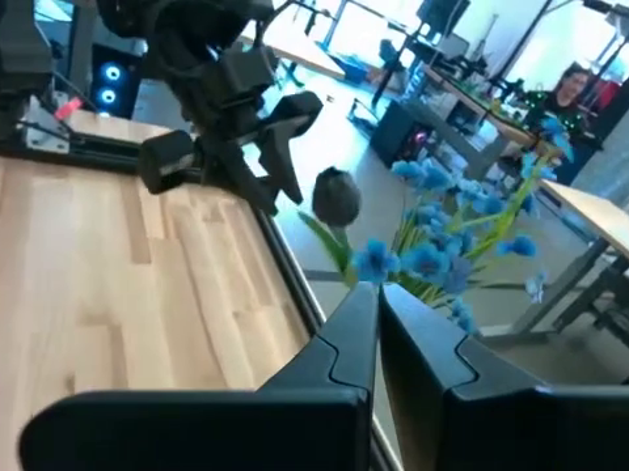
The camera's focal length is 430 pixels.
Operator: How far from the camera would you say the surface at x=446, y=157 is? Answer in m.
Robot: About 3.62 meters
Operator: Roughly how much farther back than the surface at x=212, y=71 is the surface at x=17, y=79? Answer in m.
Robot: About 0.17 meters
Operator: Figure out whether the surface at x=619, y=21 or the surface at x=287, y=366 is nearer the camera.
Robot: The surface at x=287, y=366
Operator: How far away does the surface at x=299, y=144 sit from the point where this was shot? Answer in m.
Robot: About 3.18 meters
